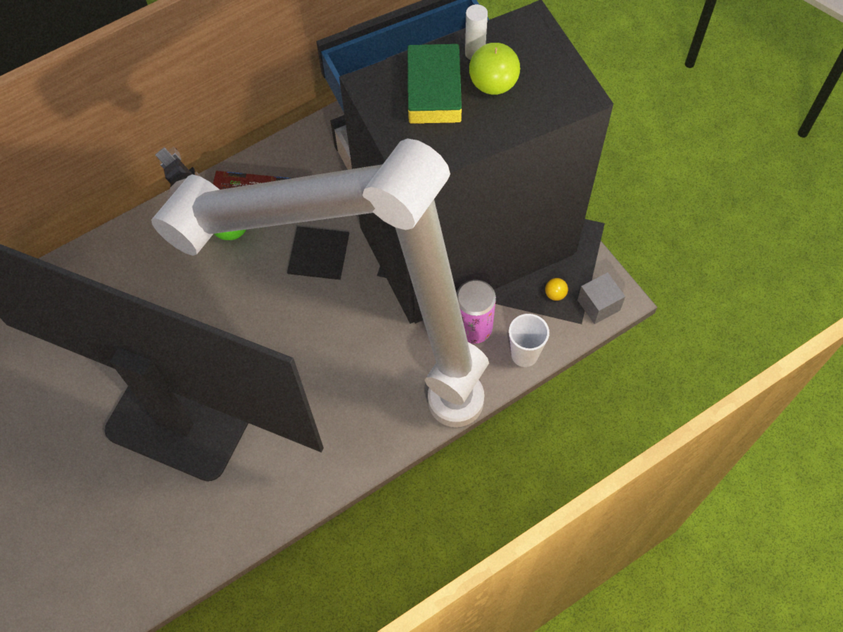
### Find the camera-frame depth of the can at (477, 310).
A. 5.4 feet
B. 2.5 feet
A

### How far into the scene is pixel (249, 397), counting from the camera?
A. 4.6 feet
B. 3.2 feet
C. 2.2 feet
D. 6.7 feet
A

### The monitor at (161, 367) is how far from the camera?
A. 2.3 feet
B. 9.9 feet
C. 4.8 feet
C

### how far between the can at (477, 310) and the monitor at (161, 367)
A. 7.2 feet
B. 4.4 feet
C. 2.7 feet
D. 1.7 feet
D

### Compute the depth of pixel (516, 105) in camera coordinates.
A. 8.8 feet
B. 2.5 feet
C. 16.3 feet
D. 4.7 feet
D

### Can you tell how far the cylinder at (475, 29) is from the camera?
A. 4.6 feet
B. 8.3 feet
A

